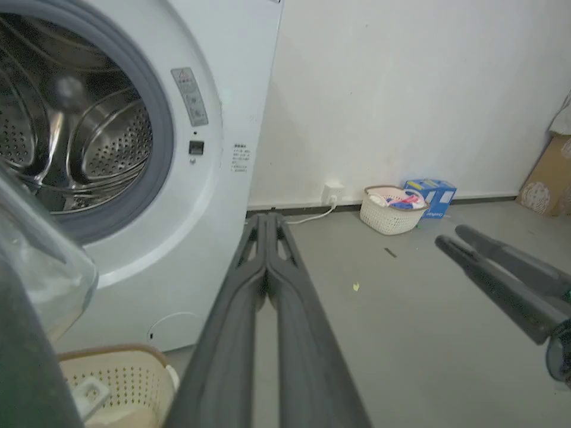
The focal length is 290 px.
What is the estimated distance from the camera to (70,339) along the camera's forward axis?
18.96 inches

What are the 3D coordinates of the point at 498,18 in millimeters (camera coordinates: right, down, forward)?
(935, -856, 1229)

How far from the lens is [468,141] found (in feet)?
5.260

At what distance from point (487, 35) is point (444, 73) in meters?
0.265

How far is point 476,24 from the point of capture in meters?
1.196

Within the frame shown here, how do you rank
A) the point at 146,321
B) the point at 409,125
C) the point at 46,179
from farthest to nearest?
1. the point at 409,125
2. the point at 46,179
3. the point at 146,321

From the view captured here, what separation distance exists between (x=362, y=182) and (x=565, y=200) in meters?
1.410

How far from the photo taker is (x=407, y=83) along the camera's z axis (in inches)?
47.76

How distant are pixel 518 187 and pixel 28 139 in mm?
2656

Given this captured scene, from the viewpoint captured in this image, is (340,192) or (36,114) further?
(340,192)

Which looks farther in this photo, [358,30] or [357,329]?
[358,30]

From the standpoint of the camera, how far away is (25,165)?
0.632 meters

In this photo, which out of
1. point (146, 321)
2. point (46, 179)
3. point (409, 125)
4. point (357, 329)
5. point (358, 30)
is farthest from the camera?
point (409, 125)

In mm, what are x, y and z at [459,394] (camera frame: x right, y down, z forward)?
(434, 452, 731)

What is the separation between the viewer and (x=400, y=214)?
1318 millimetres

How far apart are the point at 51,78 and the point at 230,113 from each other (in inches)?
18.86

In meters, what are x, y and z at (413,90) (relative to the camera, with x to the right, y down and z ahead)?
(0.549, -0.534, 1.247)

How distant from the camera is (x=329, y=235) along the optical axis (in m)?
1.267

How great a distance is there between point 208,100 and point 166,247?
0.816ft

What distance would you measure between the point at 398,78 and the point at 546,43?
0.999 m

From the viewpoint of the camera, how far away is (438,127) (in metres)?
1.437

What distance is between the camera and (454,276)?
118.9 cm

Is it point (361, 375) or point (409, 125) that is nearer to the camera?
point (361, 375)
